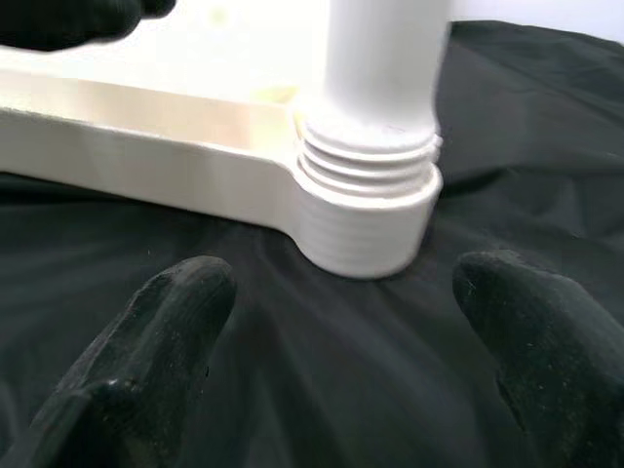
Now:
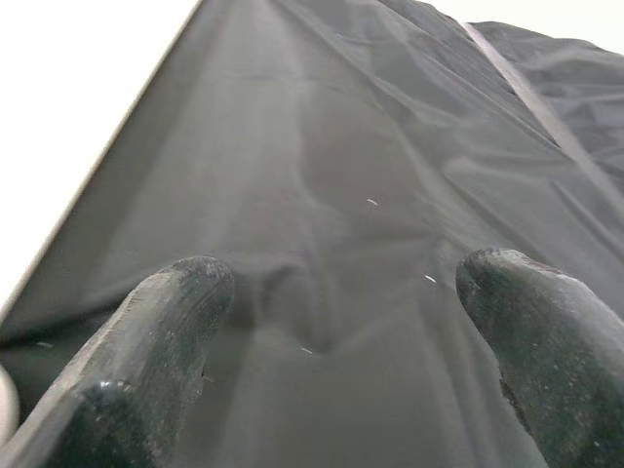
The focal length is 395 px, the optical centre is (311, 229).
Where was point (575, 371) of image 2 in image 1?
on the gripper
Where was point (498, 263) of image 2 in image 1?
on the gripper
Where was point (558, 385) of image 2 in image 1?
on the gripper
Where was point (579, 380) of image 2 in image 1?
on the gripper
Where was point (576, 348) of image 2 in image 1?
on the gripper
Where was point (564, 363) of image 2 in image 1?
on the gripper
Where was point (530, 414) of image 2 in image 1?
on the gripper
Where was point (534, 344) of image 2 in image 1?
on the gripper
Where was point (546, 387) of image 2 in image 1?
on the gripper
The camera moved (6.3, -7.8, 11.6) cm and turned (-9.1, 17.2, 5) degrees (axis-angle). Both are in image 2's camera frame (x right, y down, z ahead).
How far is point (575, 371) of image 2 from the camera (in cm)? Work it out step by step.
Match in image 1: it moves with the camera, so can't triangulate
Depth ~ 6.2 cm
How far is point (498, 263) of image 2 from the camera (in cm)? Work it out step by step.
Match in image 1: it moves with the camera, so can't triangulate
Depth ~ 8.5 cm
